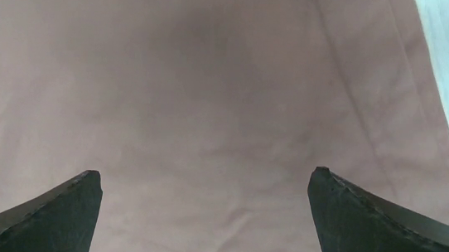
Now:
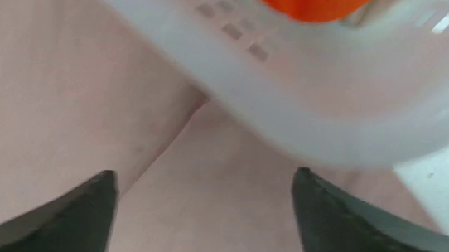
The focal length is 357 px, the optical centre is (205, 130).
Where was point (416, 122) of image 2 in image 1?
out of view
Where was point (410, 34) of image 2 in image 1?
out of view
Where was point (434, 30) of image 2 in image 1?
out of view
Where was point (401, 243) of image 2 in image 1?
on the gripper
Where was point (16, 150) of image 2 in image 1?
out of view
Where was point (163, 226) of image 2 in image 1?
out of view
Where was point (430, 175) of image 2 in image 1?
out of view
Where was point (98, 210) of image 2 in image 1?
on the gripper
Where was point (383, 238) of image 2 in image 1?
on the gripper
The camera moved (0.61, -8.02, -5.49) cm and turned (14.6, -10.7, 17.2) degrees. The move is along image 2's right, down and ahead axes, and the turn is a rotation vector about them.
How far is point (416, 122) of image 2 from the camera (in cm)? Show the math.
Match in image 1: out of view, so can't triangulate
Depth ≈ 8.5 cm
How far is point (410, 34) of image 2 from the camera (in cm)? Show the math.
Match in image 1: out of view, so can't triangulate
Depth ≈ 11.6 cm
